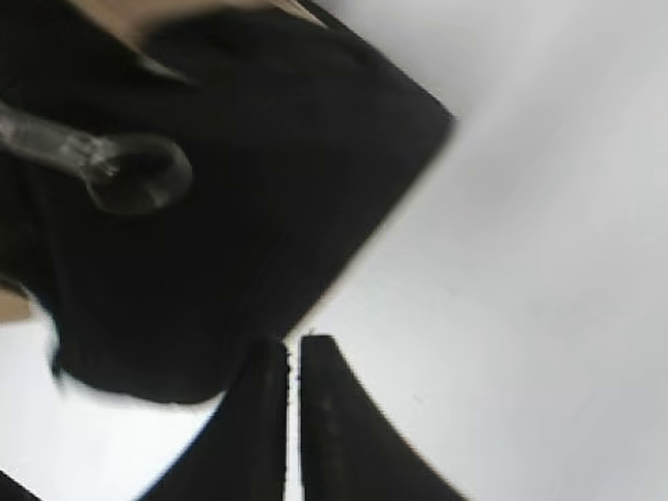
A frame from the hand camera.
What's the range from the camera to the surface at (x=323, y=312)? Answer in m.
From the lens, the surface at (x=323, y=312) is about 0.318 m away.
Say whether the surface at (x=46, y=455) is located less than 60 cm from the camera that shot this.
Yes.
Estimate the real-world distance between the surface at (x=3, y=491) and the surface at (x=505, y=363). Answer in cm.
The surface at (x=505, y=363) lies at a distance from the surface at (x=3, y=491) of about 25.7 cm.
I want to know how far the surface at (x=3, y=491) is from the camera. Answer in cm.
From the lens, the surface at (x=3, y=491) is about 34.1 cm away.
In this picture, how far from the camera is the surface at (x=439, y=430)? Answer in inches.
The distance between the lens and the surface at (x=439, y=430) is 12.5 in.
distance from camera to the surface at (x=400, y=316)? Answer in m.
Along the camera's viewing axis, the surface at (x=400, y=316) is 0.315 m out.
